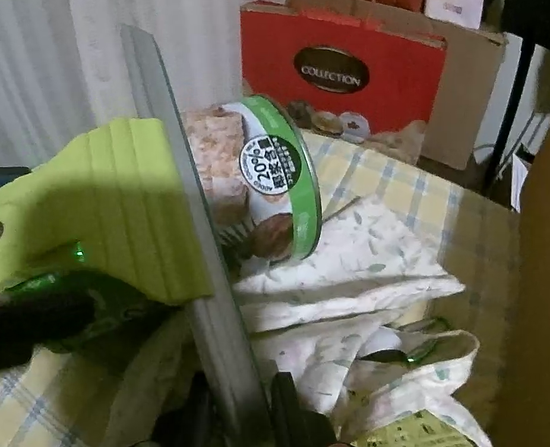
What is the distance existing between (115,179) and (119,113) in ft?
0.88

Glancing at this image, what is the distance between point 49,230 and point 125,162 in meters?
0.04

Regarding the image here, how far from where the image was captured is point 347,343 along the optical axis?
136 millimetres

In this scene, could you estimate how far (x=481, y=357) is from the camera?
0.18 m

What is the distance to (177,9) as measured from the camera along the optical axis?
36.6 cm

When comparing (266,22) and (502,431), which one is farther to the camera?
(266,22)

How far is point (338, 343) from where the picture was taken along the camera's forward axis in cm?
13.6

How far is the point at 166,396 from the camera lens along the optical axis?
0.392 ft

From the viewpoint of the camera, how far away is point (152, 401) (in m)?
0.12

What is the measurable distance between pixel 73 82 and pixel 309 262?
30.5cm

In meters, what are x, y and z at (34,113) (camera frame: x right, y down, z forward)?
(-0.250, -0.131, 0.320)

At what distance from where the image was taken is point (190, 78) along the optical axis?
0.43m

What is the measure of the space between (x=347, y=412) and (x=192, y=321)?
6.1 cm

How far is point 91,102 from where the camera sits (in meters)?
0.32

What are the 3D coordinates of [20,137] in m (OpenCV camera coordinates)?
(-0.292, -0.115, 0.348)

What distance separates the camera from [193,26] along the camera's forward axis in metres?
0.39

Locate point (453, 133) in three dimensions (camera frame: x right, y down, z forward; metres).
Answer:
(0.312, -0.167, 0.577)

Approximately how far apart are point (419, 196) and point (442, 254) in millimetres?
59

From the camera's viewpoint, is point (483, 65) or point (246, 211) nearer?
point (246, 211)

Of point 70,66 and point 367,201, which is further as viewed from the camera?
point 70,66

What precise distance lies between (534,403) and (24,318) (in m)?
0.20

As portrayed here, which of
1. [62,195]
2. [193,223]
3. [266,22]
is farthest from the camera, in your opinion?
[266,22]

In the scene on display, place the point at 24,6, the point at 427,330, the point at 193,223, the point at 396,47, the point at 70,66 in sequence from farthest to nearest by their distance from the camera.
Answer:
1. the point at 396,47
2. the point at 70,66
3. the point at 24,6
4. the point at 427,330
5. the point at 193,223
